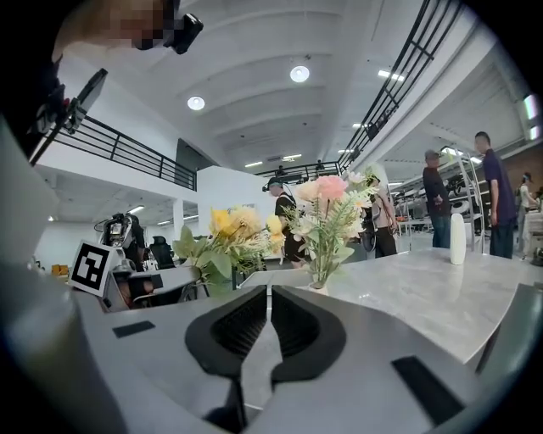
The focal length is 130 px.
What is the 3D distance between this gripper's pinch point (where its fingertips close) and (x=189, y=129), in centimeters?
633.7

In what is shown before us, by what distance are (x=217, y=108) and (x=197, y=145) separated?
176.4cm

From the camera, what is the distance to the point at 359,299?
36.0 centimetres

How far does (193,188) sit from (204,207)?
94.8cm

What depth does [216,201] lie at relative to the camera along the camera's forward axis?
13.481ft

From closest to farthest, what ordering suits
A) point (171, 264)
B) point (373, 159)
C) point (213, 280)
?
1. point (213, 280)
2. point (171, 264)
3. point (373, 159)

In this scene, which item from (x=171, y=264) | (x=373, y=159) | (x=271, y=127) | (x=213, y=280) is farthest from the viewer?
(x=271, y=127)

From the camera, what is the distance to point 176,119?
3349mm

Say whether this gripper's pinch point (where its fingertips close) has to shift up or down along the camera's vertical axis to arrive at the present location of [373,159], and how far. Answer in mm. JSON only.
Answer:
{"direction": "up", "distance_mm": 1678}

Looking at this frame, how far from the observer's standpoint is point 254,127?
534.5 cm

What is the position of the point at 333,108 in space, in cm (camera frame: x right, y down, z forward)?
(257.6, -470.2, 411.1)

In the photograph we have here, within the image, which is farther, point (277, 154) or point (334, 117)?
point (277, 154)

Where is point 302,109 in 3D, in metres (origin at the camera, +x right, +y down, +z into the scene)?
(1.316, -4.763, 4.455)

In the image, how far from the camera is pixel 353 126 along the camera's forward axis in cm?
470.3

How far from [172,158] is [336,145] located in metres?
7.755

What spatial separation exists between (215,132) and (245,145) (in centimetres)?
174.0

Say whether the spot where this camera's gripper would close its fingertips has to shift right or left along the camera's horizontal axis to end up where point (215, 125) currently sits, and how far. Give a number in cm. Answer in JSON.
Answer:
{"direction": "left", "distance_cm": 256.0}

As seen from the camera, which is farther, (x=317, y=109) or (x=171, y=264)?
(x=317, y=109)

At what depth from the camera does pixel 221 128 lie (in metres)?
5.031

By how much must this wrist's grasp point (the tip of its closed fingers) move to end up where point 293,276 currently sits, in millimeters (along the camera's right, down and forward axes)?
(124, 258, 562)

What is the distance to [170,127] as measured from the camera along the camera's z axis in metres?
3.311

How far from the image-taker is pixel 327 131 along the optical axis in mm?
5388

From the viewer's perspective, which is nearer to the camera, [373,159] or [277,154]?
[373,159]

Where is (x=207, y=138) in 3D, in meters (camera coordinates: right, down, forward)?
(-3.004, -3.817, 5.044)

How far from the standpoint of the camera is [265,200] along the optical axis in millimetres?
3850

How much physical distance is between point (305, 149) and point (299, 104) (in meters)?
2.832

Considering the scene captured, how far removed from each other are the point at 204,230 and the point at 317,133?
685.0cm
